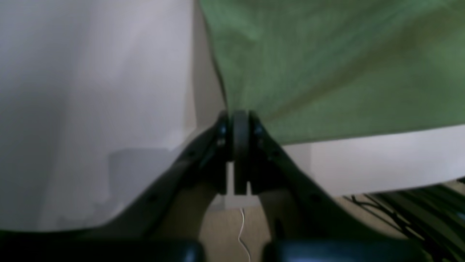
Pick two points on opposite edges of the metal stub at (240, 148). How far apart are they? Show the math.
True size ≈ 4.4 cm
Endpoints: (239, 194), (241, 111)
Size in the image = sqrt((241 - 239)^2 + (194 - 111)^2) = 83 px
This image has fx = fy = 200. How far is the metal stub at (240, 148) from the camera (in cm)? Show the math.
Distance from the camera = focal length * true size / size in the image = 200 * 4.4 / 83 = 10.6 cm
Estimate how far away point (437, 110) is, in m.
0.15
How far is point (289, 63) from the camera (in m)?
0.13
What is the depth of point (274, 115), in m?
0.14
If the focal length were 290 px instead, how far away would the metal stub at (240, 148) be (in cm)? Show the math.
Distance from the camera = focal length * true size / size in the image = 290 * 4.4 / 83 = 15.4 cm
